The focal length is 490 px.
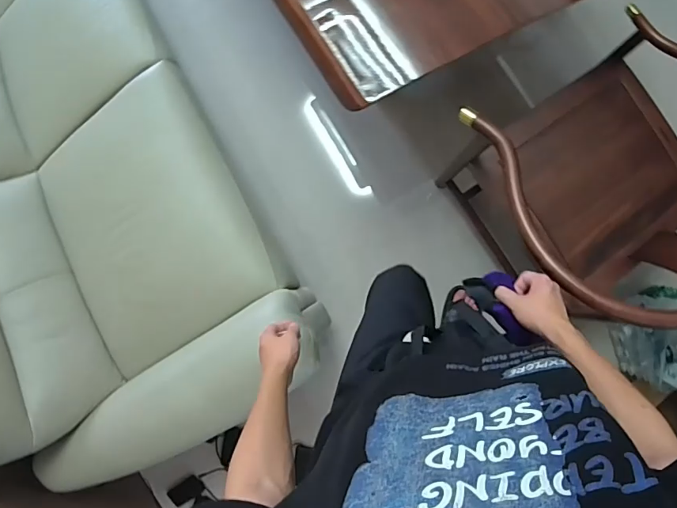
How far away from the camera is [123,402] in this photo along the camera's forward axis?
1135 mm

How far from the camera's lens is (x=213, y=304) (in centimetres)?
120.7

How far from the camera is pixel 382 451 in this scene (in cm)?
34.9

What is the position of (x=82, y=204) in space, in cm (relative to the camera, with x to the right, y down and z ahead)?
(-74.2, -14.8, 127.2)

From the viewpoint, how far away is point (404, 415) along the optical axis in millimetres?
402

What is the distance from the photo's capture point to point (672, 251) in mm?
1005

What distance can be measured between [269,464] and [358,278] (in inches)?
43.66

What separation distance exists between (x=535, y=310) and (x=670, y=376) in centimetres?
94.1

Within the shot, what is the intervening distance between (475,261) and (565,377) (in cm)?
114.6

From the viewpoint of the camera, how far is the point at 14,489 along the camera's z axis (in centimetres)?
104.3

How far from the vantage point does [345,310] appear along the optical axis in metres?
1.534

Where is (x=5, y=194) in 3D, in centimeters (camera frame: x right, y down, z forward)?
(-101.2, -19.1, 122.3)

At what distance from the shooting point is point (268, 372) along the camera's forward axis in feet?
2.252

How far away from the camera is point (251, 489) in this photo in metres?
0.451

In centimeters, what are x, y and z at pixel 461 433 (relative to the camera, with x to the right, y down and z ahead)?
(9.6, 14.0, 35.5)
